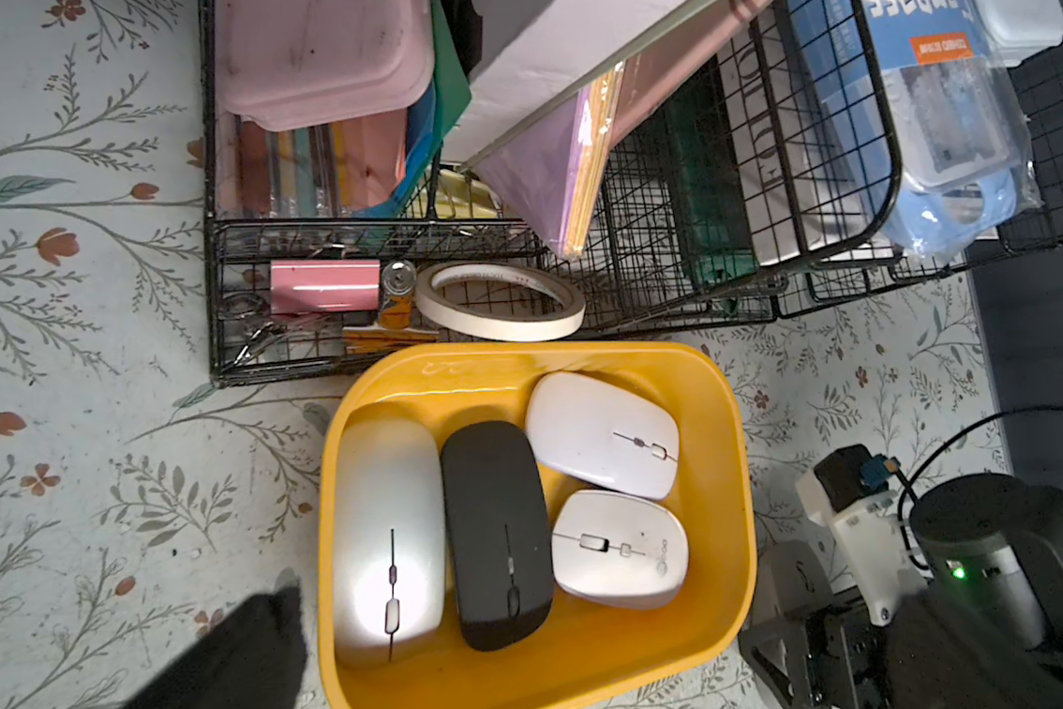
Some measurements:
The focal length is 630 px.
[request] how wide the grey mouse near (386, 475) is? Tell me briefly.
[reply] Around 5.4 centimetres, I'd say.
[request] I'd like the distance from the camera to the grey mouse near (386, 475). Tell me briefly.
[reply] Approximately 31.3 centimetres.
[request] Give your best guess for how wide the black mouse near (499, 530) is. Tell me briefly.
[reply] 5.6 centimetres or so.
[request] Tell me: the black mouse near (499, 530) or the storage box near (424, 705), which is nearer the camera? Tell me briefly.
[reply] The storage box is closer.
